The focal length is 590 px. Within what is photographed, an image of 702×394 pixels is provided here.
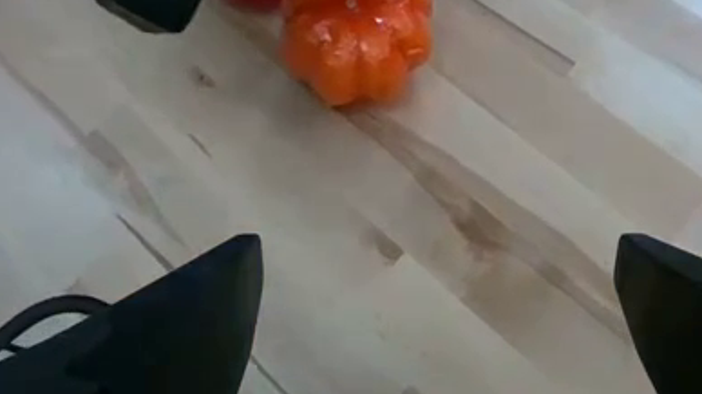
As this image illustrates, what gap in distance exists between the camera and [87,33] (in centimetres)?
36.3

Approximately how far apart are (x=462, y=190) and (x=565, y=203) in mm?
52

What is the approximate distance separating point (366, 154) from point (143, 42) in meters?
0.154

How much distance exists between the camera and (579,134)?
30.4cm

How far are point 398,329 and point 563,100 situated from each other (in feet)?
0.497

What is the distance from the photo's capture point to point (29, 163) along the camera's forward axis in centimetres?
33.4

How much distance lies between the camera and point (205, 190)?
317 millimetres

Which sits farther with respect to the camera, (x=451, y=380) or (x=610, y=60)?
(x=610, y=60)

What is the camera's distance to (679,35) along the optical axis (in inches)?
12.53

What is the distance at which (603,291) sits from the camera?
0.275 m

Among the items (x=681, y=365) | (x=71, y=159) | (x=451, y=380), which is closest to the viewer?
(x=681, y=365)

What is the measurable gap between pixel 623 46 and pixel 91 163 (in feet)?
0.993

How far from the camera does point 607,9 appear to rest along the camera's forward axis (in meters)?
0.330

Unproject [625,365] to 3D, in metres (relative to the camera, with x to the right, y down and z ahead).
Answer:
(0.125, 0.077, 0.263)

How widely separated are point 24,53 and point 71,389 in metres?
0.362

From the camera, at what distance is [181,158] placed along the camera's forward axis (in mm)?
326

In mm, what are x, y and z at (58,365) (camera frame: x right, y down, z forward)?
(-30, 17, 65)

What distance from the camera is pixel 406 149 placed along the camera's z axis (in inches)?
12.32

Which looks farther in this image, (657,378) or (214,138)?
(214,138)

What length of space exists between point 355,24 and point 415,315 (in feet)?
0.462

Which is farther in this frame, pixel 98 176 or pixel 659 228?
pixel 98 176

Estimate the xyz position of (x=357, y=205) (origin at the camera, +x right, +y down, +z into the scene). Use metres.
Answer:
(0.004, 0.004, 0.305)

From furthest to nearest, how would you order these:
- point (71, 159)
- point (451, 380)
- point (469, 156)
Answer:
1. point (71, 159)
2. point (469, 156)
3. point (451, 380)
